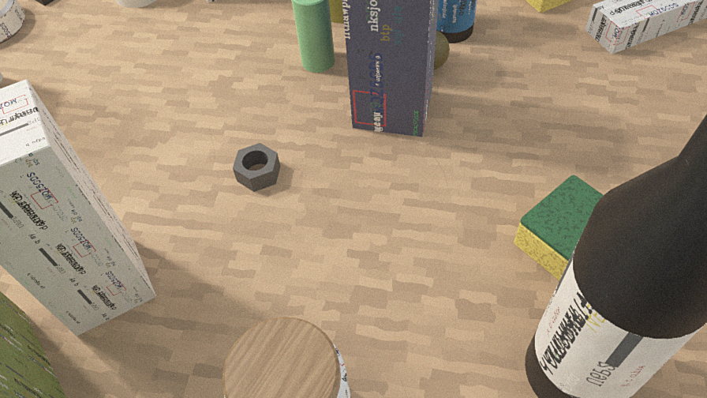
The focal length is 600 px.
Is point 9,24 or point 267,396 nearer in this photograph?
point 267,396

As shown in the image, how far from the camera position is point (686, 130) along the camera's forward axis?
583 mm

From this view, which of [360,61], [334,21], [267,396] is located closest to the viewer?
[267,396]

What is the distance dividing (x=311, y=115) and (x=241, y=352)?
0.315 metres

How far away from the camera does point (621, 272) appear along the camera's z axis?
11.31 inches

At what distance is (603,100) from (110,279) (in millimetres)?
495

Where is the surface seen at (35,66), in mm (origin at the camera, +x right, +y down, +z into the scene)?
(-366, -152, 691)

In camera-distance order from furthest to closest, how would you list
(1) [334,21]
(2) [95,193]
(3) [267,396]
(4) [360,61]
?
1. (1) [334,21]
2. (4) [360,61]
3. (2) [95,193]
4. (3) [267,396]

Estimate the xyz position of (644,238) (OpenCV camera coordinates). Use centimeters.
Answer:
(13.3, 1.8, 27.5)

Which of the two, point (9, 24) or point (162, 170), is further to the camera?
point (9, 24)

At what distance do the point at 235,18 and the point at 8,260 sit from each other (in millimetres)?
426

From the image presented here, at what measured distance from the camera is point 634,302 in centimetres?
29.1

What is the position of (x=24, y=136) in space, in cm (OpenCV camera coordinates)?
(-19.5, -3.7, 35.5)

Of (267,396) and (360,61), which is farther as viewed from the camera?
(360,61)

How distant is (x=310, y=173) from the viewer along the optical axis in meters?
0.577

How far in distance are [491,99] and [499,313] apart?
241mm

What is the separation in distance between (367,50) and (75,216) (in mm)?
272

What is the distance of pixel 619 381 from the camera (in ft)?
1.182

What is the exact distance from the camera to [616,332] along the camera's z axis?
1.041 ft

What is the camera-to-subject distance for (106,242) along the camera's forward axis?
1.409ft

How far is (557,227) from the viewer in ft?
1.579

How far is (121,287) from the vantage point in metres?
0.474

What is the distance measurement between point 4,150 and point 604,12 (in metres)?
0.579
